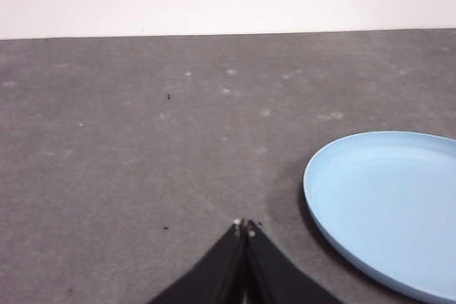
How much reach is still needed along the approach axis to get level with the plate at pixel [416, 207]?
Around 0.175 m to go.
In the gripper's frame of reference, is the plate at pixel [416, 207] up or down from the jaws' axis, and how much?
Go 0.084 m down.
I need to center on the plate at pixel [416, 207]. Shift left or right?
It's right for the plate at pixel [416, 207].
